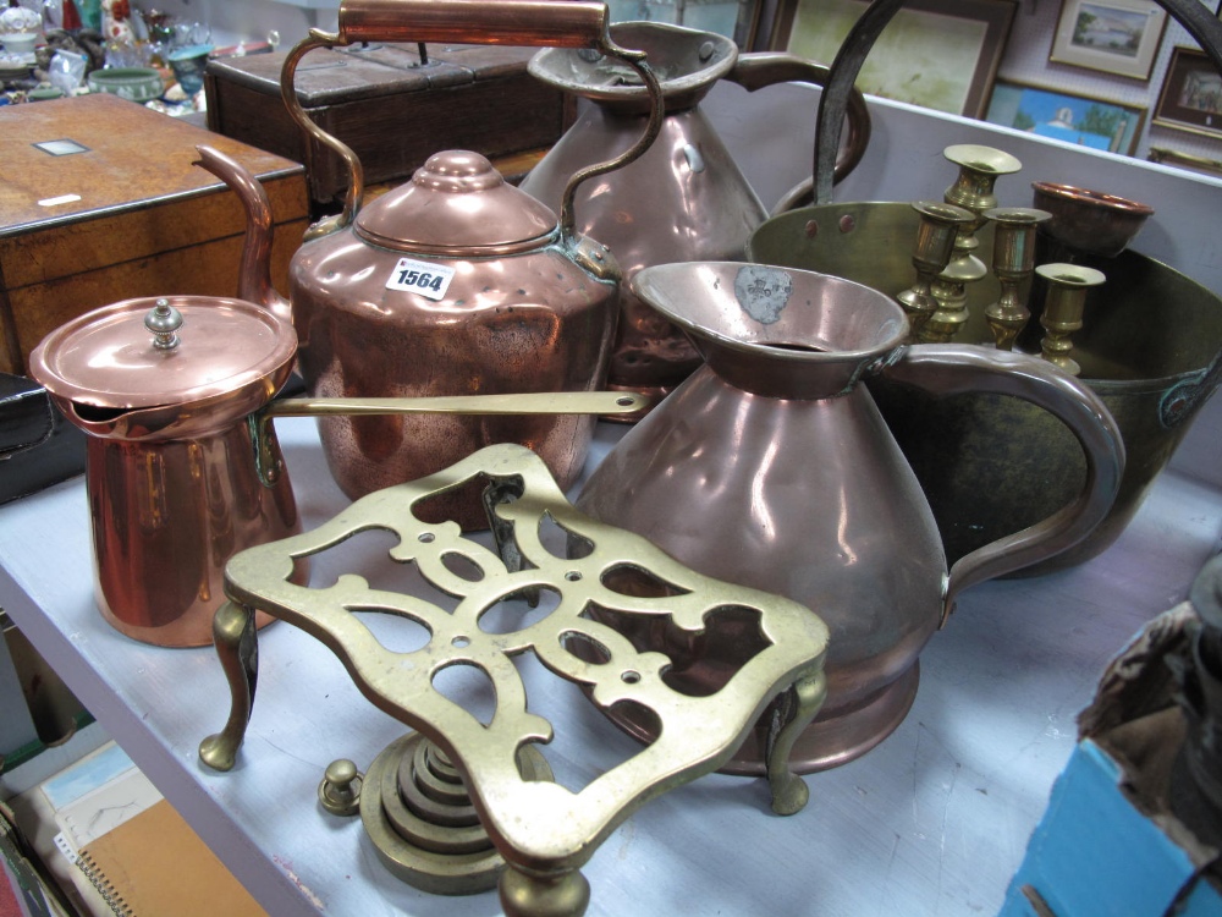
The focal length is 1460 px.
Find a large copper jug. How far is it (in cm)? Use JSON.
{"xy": [823, 478], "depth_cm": 72.8}
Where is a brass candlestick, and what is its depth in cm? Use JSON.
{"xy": [967, 241], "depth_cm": 88.5}
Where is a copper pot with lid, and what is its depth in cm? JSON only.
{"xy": [171, 450], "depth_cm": 78.1}
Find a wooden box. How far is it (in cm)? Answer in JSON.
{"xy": [385, 108], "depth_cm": 127.5}
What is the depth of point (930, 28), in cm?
161.4
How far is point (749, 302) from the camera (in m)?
0.782
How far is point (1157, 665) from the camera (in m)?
0.541
